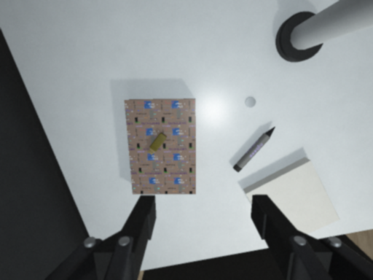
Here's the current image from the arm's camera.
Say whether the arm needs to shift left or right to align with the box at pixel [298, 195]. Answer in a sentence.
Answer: The lateral correction needed for the box is to the right.
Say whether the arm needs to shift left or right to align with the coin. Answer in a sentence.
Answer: The lateral correction needed for the coin is to the right.
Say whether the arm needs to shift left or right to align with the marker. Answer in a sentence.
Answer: The lateral correction needed for the marker is to the right.
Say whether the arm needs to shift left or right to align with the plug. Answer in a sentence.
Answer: The lateral correction needed for the plug is to the left.
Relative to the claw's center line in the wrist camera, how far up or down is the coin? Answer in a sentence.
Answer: Measured in the wrist cam image, the coin's vertical distance from the end effector's aim line is 4.7 cm up.
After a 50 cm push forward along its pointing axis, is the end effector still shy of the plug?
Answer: No.
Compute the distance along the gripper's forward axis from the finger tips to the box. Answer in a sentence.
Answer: Projected onto the approach axis, the distance from the fingertips to the box comes to 30.0 cm.
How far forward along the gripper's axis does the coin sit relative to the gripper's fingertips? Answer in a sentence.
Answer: Along the gripper's pointing direction, the coin lies ahead of the fingertips by 32.7 cm.
